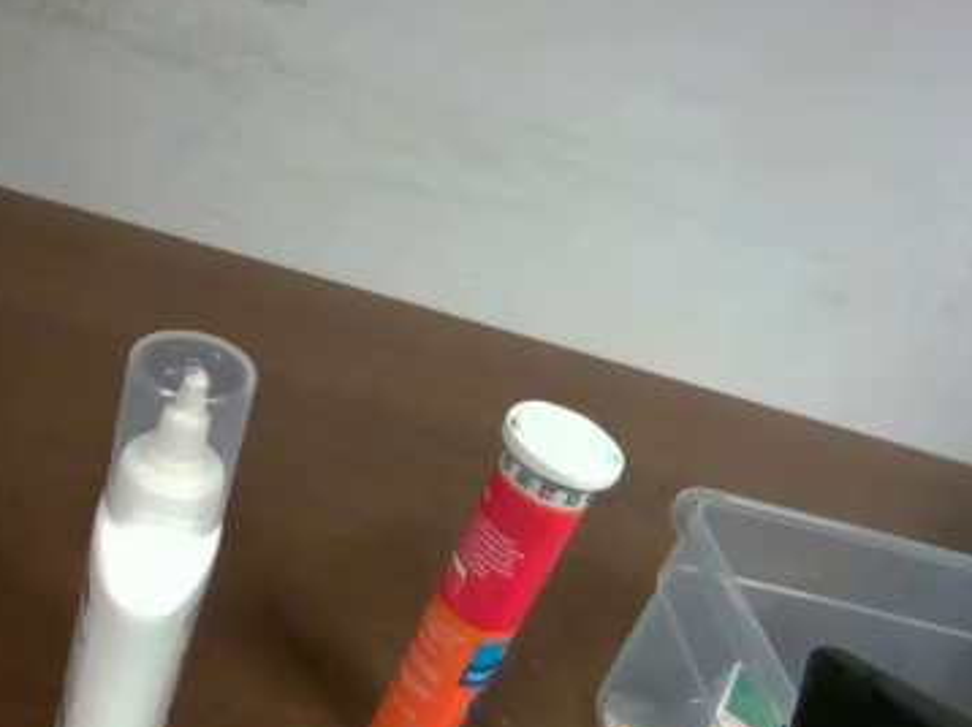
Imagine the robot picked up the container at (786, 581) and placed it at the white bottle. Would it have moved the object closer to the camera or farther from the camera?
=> Closer
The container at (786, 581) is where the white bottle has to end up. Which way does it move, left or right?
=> Right
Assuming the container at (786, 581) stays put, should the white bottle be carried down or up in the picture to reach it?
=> Down
